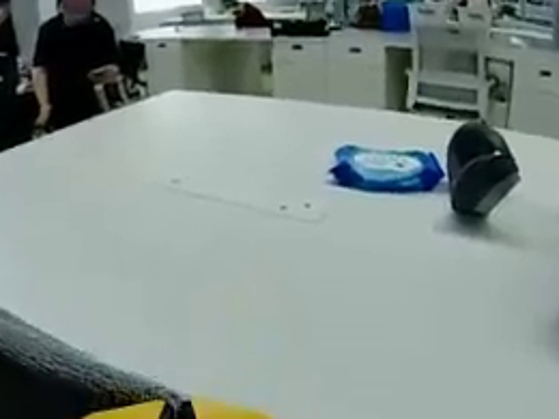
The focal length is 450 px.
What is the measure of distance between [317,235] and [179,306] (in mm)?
206

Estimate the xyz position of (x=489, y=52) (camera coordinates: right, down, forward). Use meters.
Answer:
(1.312, -0.900, 2.424)

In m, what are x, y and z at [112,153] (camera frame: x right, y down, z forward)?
(-0.329, -0.113, 0.856)

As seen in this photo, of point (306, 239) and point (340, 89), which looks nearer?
point (306, 239)

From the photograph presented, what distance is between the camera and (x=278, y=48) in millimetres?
2944

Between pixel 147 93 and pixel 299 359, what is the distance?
12.174ft

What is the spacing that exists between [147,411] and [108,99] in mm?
2415

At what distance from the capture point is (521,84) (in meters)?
2.36

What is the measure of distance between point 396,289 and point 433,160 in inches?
12.94

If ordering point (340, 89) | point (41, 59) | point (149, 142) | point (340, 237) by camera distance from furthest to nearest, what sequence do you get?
point (340, 89) > point (41, 59) > point (149, 142) > point (340, 237)

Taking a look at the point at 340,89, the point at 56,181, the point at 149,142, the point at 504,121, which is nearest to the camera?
the point at 56,181

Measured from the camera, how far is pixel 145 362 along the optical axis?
1.192 feet

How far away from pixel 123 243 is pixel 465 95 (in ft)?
8.16

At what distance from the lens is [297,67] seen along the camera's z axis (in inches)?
115.38

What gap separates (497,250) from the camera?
53.2 centimetres

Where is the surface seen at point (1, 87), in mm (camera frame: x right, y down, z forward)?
(-1500, -689, 2090)

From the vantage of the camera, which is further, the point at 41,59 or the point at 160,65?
the point at 160,65

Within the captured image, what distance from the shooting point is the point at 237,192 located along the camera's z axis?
679 millimetres

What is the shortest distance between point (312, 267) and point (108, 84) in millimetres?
2077

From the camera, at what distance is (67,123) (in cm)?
218.8

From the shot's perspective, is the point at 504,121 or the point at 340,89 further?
the point at 340,89

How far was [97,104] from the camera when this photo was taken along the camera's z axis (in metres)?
2.22

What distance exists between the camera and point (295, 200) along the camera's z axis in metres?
0.66
